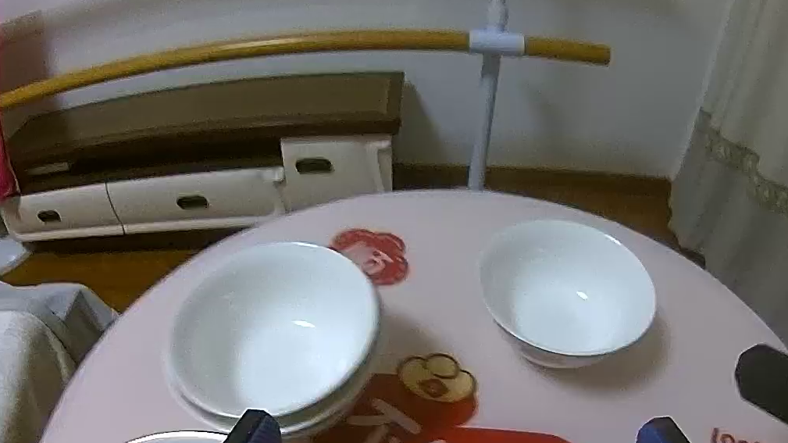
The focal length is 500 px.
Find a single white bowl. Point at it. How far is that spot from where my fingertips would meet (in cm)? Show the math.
Where the fingertips would meet: pixel (455, 415), depth ≈ 13.1 cm
Single white bowl: pixel (568, 293), depth ≈ 38.0 cm
Ahead = object depth − fingertip depth = 38.0 − 13.1 = 24.9 cm
Right of the fingertips ≈ 8.8 cm
Down from the fingertips ≈ -3.0 cm
Distance = √(ahead² + right² + down²) = √(24.9² + 8.8² + (-3.0)²) = 26.6 cm
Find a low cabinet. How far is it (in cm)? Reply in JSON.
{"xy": [195, 162], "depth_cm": 125.3}
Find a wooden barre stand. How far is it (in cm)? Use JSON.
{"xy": [500, 47], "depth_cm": 105.6}
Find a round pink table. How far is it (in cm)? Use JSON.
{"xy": [703, 356], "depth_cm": 37.4}
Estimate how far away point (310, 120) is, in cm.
118.0
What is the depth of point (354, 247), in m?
0.44
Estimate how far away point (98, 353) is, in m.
0.33
